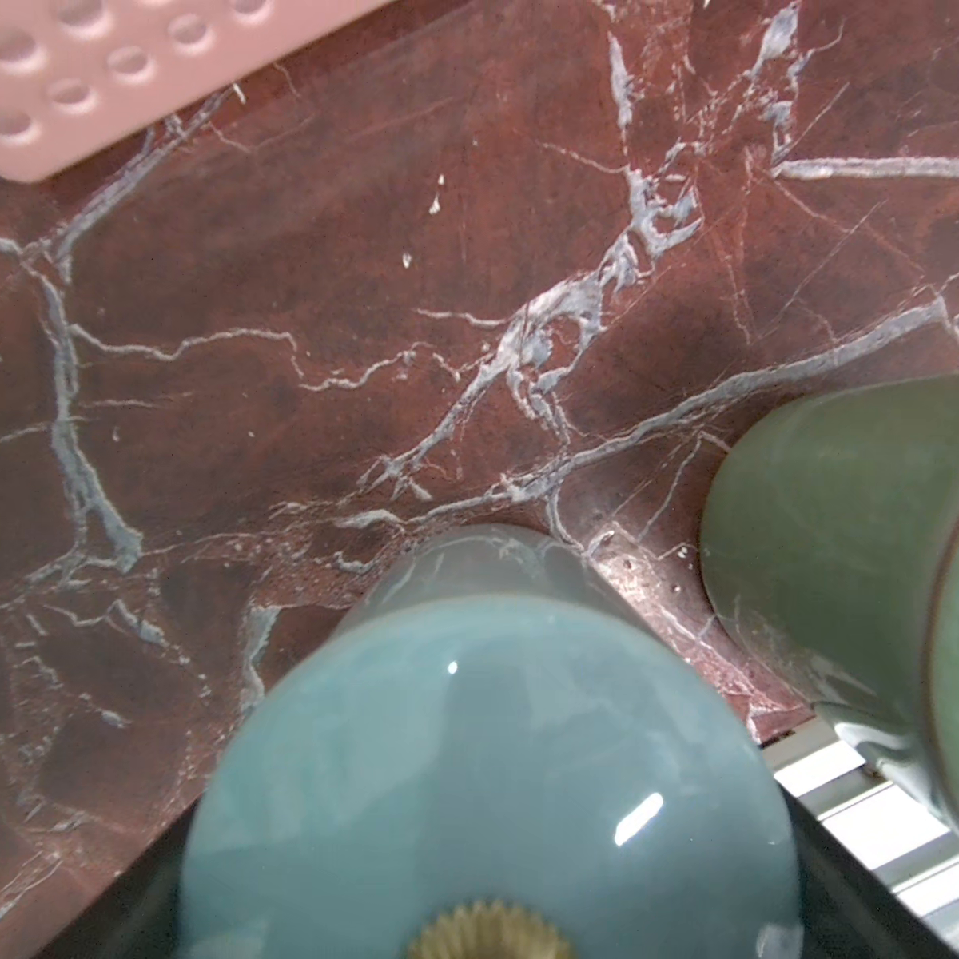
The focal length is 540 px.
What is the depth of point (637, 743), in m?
0.063
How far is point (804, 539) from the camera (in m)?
0.107
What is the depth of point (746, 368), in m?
0.151
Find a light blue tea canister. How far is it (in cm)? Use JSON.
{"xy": [387, 801], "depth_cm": 6.1}
